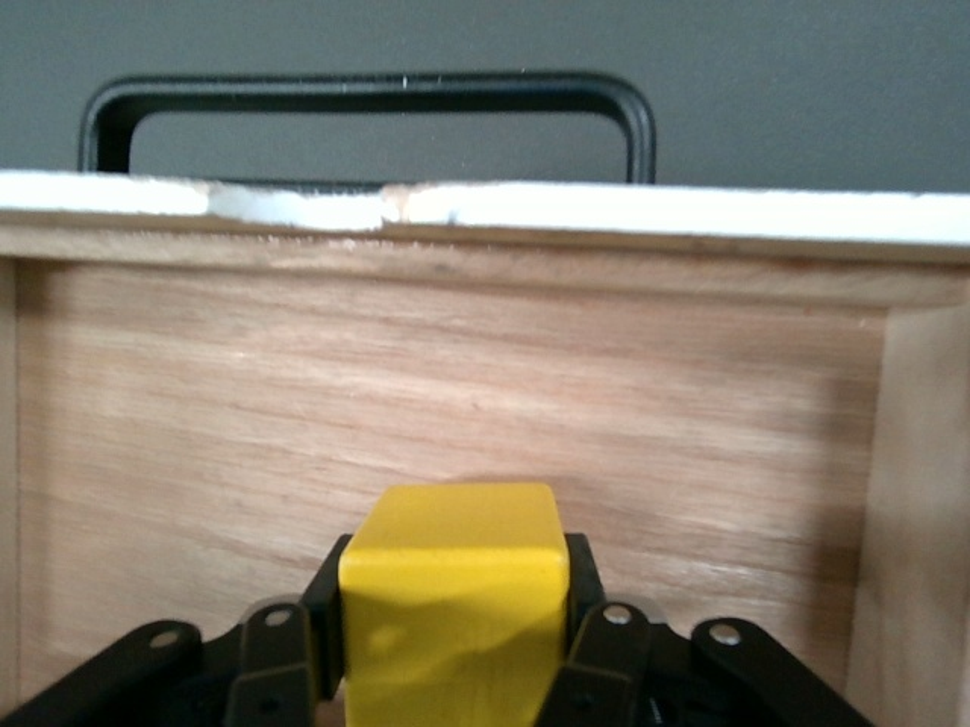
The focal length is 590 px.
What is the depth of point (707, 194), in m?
0.109
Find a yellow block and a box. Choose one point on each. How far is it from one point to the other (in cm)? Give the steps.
Yellow block: pixel (452, 568), depth ≈ 12.4 cm
Box: pixel (729, 371), depth ≈ 17.9 cm
Offset in the image plane ≈ 9.1 cm
Depth offset = 17.9 - 12.4 = 5.5 cm
Total distance = √(offset in the image plane² + depth offset²) = √(9.1² + 5.5²) = 10.6 cm
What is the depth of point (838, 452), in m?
0.176
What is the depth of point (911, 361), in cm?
16.0
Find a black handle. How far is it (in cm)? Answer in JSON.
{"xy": [118, 106], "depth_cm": 16.8}
